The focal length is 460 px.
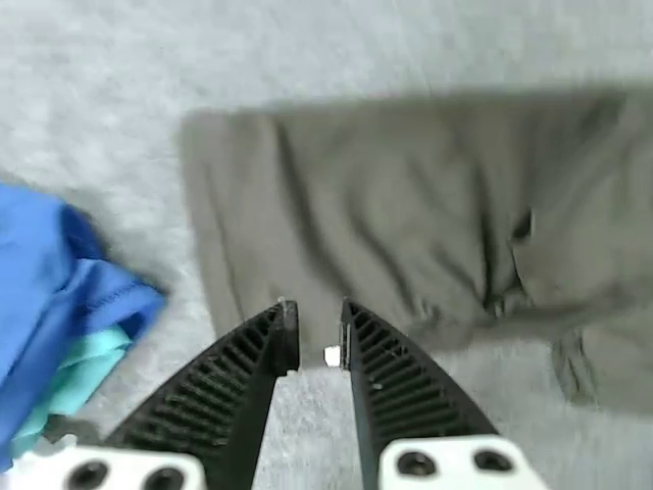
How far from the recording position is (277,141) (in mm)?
284

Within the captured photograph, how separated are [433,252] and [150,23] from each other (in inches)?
8.67

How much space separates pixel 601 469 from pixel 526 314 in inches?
4.38

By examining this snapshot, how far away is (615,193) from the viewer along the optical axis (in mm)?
283

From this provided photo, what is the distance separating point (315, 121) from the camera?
283 millimetres

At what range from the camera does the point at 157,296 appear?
0.889 ft

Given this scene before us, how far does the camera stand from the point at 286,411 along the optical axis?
0.29 m

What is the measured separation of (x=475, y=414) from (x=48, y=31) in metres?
0.32

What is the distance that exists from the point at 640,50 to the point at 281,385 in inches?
11.87

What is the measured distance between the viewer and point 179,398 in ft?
0.30

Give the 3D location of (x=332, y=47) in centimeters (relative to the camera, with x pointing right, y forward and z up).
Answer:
(1.1, 28.1, 11.6)

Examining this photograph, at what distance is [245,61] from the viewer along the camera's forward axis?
28.2cm

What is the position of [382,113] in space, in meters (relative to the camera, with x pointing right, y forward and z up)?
(0.042, 0.282, 0.076)

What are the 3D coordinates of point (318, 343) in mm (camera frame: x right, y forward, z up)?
(3, 291, -65)

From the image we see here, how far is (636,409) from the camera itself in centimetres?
29.0

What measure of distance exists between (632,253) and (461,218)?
107 mm

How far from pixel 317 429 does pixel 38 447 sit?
164mm

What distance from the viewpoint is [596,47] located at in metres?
0.28
